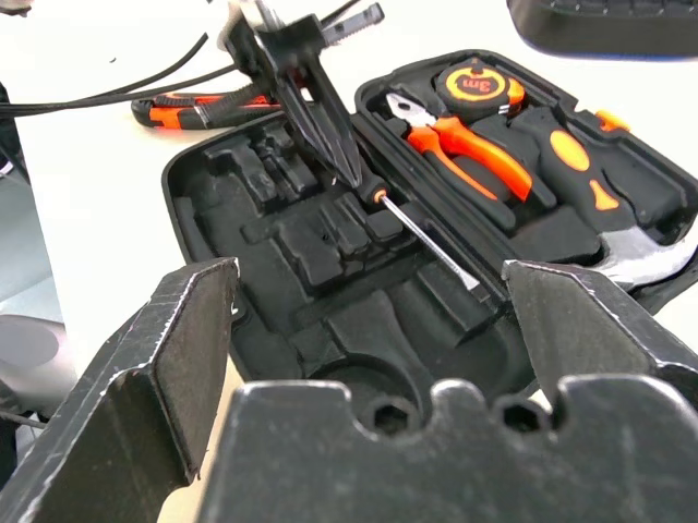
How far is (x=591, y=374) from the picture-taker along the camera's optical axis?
2.78 inches

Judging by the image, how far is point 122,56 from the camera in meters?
0.426

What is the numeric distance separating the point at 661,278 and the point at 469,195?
0.108 m

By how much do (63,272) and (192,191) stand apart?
0.309 feet

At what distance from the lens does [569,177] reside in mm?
267

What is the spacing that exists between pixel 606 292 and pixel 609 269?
0.619 ft

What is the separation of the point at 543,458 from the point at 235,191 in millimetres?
279

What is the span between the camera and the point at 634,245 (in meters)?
0.238

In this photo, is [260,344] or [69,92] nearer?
[260,344]

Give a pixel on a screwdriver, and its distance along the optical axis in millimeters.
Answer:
(419, 233), 244 millimeters

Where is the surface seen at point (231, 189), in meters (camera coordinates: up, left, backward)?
(0.048, 0.078, -0.298)

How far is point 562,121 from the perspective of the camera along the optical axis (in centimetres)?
30.5

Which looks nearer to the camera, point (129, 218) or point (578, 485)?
point (578, 485)

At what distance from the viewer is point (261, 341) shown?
213 mm

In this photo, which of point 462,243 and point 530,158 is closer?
point 462,243

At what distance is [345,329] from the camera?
216 mm

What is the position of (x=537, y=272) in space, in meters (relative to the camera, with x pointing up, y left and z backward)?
(-0.003, -0.038, -0.087)

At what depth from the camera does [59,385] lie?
0.378 metres
